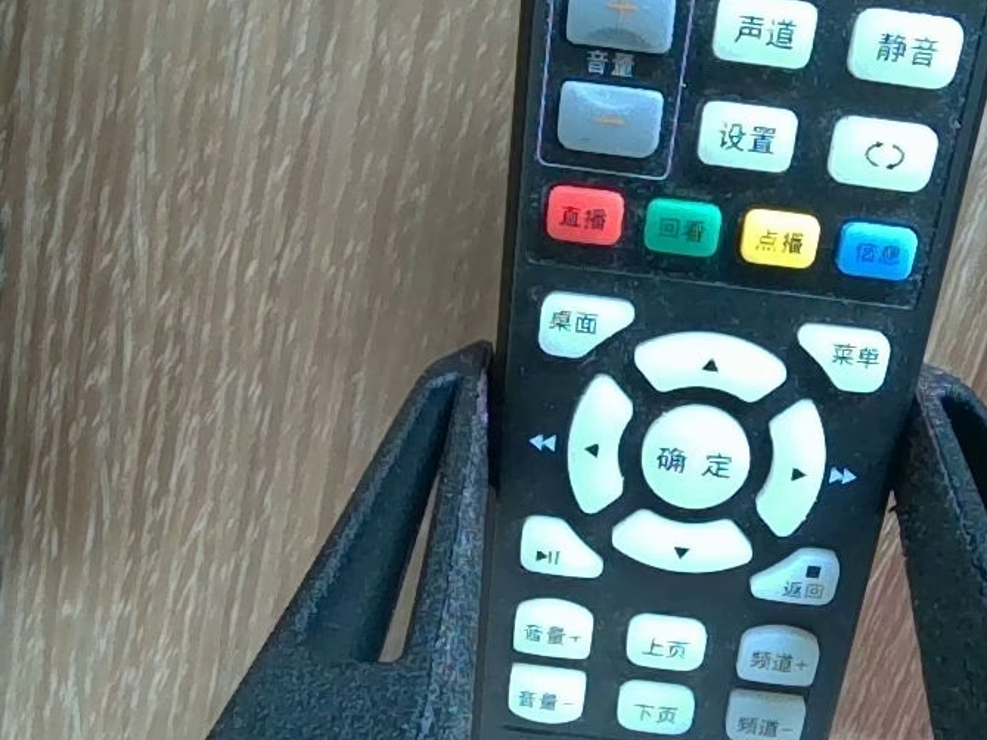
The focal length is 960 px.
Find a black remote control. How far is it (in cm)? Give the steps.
Position in the image: (754, 142)
Endpoints: (495, 369), (910, 399)
Size in the image = √((910 − 495)² + (399 − 369)²) = 416 px
True size ≈ 4.6 cm
Depth = focal length × true size ÷ size in the image = 960 × 4.6 ÷ 416 = 10.6 cm
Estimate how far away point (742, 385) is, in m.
0.106
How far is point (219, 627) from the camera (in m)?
0.162
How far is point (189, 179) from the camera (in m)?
0.142
